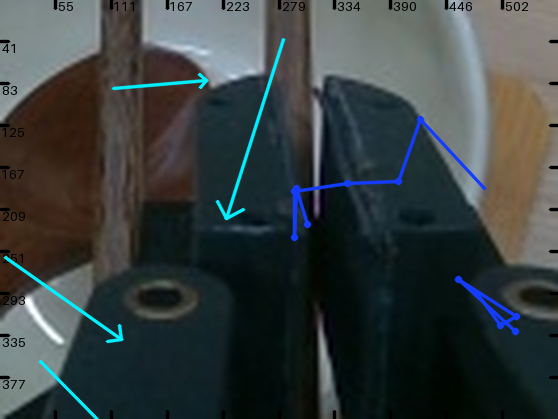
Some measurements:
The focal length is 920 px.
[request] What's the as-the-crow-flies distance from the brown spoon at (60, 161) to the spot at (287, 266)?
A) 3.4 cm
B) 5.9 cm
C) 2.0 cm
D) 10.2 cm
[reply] D
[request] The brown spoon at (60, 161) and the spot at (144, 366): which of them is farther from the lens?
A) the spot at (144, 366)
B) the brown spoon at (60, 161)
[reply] B
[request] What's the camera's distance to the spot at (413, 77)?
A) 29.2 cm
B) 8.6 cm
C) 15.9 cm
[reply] C
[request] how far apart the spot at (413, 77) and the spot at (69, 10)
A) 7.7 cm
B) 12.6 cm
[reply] A
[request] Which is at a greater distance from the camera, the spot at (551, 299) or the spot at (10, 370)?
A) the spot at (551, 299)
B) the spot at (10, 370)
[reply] B
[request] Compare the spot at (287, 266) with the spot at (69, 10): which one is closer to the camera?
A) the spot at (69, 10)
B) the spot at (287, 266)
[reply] B
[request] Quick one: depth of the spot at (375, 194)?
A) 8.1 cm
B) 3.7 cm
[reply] A
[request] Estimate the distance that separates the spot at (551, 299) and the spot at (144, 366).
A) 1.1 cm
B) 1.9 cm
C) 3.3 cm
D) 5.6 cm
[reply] C
